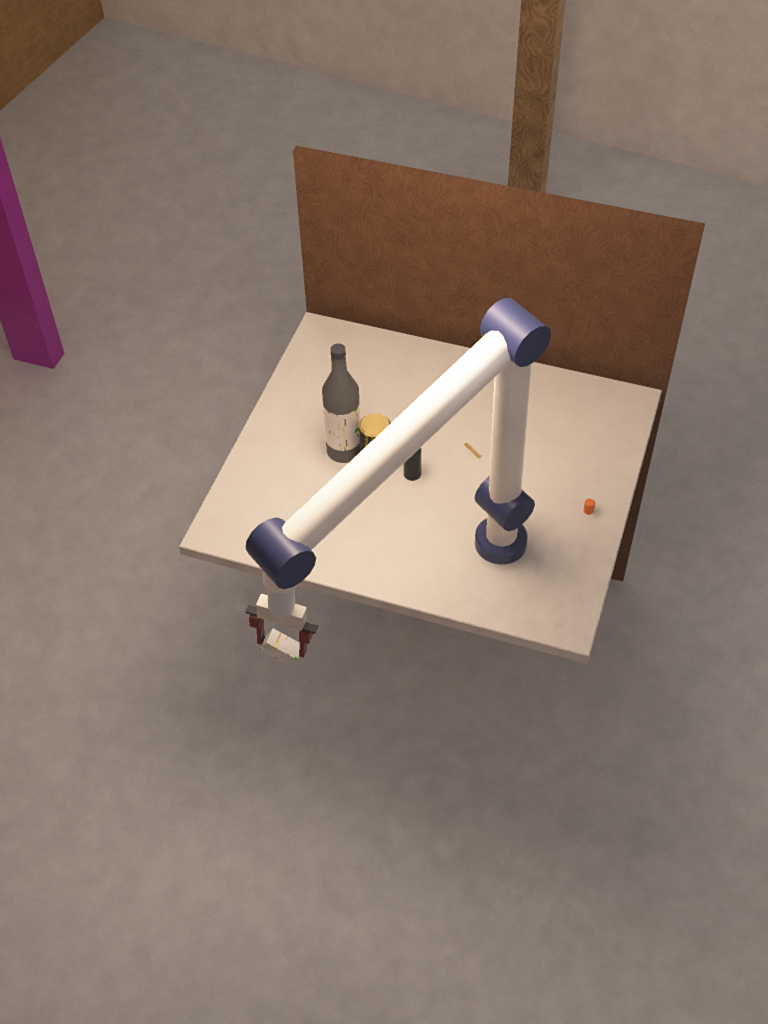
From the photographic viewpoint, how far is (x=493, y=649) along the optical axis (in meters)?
3.30

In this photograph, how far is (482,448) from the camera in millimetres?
2712

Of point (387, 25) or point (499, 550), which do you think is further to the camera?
point (387, 25)

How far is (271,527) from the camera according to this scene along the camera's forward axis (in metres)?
2.03

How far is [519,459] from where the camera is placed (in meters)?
2.31

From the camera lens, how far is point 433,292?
2.85 metres

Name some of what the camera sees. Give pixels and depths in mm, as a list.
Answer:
- cylinder [413,466]: 2622 mm
- box [281,647]: 2236 mm

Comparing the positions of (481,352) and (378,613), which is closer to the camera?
(481,352)

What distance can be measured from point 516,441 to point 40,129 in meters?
3.23

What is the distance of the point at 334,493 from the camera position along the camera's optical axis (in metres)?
2.02

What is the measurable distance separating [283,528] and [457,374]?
1.236ft

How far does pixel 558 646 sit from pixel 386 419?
591 mm

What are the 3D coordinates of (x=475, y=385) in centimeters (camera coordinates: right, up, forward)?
(14.9, 20.6, 205.0)

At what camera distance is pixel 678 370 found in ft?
12.88

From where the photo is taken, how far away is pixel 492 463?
2.33 m

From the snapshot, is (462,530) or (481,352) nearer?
(481,352)

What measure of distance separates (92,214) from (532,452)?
239.3 centimetres

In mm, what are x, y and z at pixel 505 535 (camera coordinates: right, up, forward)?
(239, -46, 2476)
